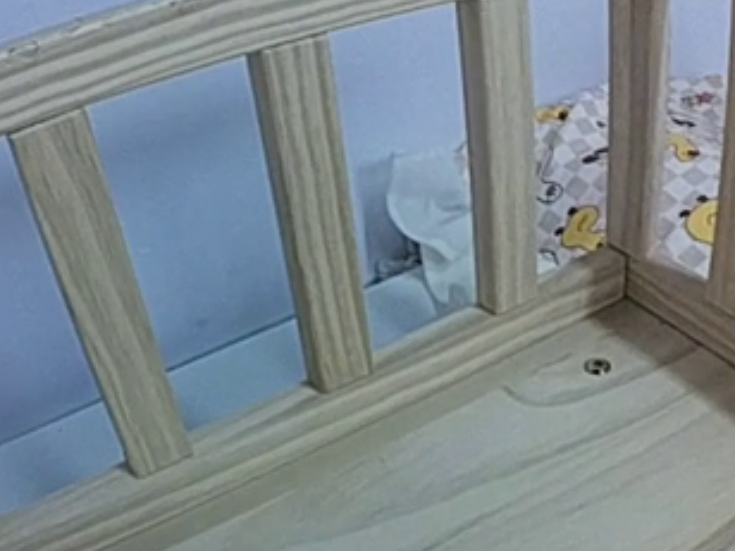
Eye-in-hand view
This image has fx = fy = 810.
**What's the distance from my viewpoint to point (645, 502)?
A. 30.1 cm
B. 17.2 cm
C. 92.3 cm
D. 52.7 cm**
A.

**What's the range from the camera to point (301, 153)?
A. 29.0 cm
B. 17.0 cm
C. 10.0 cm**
A.

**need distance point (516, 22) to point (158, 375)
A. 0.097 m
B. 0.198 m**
B.

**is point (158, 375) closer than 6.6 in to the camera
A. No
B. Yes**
A.

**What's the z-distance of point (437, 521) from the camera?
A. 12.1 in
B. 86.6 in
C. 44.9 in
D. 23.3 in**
A.

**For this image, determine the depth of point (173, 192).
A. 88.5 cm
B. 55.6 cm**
B.

